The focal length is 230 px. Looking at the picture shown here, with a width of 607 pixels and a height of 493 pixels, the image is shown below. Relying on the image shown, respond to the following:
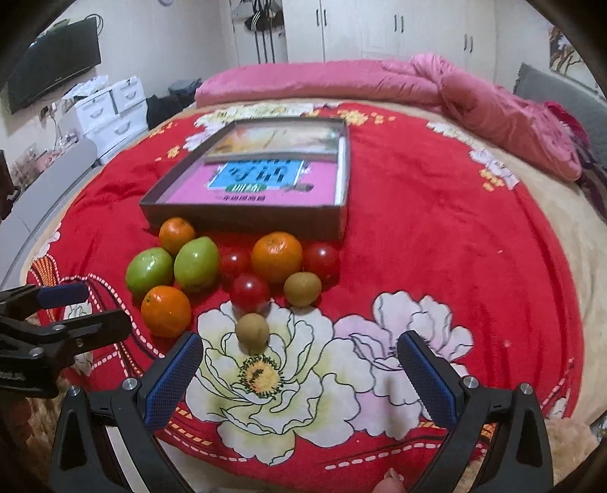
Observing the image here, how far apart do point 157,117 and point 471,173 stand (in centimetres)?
181.6

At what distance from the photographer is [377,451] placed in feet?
0.35

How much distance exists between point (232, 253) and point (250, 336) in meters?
0.07

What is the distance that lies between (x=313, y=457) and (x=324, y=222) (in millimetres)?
180

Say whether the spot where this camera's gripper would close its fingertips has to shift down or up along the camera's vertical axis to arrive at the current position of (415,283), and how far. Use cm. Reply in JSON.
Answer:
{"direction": "up", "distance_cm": 2.2}

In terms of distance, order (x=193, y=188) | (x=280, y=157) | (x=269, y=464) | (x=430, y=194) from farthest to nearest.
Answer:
(x=280, y=157), (x=193, y=188), (x=430, y=194), (x=269, y=464)

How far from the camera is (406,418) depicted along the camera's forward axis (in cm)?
11.3

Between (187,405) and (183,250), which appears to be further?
(183,250)

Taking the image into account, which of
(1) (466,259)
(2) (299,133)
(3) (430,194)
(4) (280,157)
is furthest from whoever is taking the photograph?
(2) (299,133)

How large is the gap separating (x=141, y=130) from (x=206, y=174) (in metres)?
1.49

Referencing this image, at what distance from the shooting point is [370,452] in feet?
0.35

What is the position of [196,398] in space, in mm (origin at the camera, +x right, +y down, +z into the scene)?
(-75, 95, 135)

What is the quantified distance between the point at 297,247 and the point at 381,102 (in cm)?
72.9

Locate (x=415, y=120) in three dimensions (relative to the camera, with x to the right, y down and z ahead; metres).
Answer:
(0.260, -0.328, 0.406)

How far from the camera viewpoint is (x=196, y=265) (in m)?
0.17

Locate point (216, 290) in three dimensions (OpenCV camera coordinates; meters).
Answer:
(-0.071, 0.021, 0.186)

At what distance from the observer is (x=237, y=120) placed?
15.76 inches

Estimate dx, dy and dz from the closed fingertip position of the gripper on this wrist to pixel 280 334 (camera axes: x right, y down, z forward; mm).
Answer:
(-16, 12, 28)

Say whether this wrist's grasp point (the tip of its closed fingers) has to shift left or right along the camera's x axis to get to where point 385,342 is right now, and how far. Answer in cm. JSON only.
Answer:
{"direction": "right", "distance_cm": 5.4}

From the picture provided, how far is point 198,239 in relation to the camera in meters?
0.19

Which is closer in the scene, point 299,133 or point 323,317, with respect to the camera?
point 323,317

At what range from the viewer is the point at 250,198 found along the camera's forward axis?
24.8cm

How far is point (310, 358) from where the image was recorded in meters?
0.14

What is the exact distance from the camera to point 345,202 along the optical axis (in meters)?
0.19

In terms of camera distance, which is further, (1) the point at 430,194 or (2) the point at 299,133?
(2) the point at 299,133

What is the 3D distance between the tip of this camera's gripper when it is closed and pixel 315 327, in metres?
0.03

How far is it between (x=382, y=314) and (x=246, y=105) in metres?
0.64
